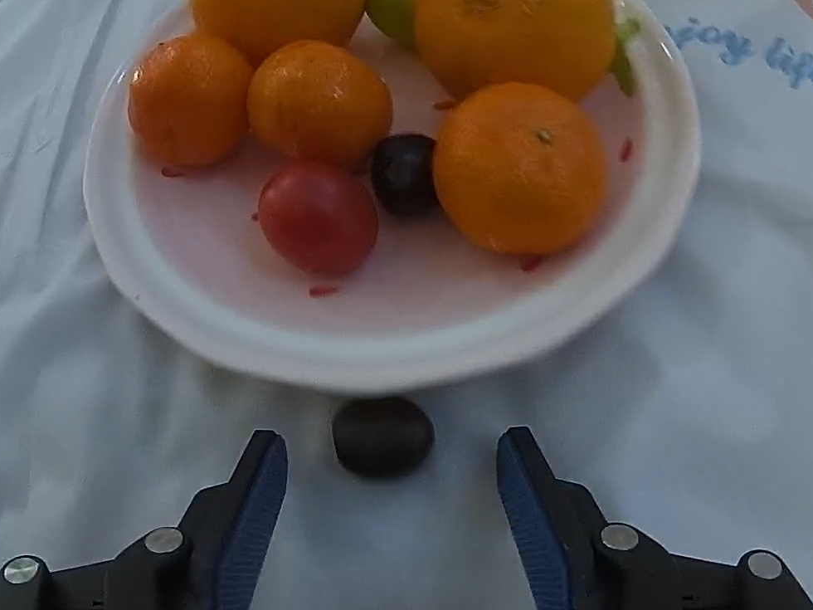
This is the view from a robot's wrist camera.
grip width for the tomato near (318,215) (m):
0.03
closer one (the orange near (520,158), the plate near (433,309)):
orange
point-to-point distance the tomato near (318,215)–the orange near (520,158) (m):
0.05
